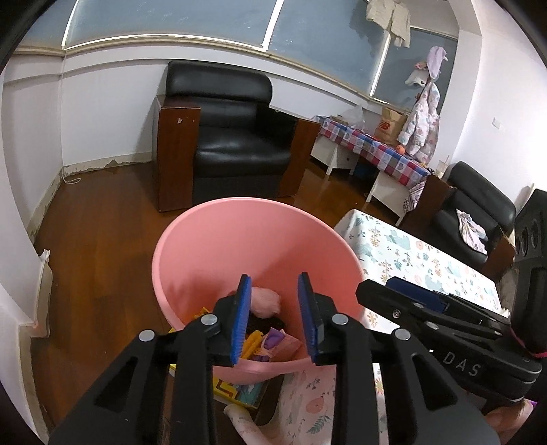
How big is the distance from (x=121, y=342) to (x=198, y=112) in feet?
2.96

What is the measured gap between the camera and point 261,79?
1.30 m

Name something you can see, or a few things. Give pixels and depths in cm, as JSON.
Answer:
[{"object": "black leather armchair", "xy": [232, 151], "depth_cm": 98.4}, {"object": "round pink plastic basin", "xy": [212, 240], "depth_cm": 27.3}, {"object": "brown wooden floor", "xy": [96, 246], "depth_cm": 67.6}]

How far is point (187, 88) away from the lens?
1.03 m

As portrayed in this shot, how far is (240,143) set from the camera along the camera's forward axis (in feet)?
3.45

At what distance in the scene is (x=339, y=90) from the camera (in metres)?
1.82

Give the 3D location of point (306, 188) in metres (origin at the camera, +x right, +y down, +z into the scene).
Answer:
(0.252, -0.293, 1.637)

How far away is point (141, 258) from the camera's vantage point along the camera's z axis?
728 mm

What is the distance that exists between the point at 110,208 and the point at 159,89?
0.89m

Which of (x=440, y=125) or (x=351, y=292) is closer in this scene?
(x=351, y=292)

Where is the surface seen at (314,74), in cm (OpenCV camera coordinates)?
(36.6, -140.0, 156.7)

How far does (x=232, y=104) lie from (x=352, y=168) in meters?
1.51

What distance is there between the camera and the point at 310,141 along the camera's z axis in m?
1.17

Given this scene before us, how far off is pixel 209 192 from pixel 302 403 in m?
1.02

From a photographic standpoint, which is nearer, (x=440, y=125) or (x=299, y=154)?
(x=299, y=154)

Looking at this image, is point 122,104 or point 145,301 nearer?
point 145,301

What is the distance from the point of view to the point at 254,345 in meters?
0.25

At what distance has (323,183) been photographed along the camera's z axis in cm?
181.0
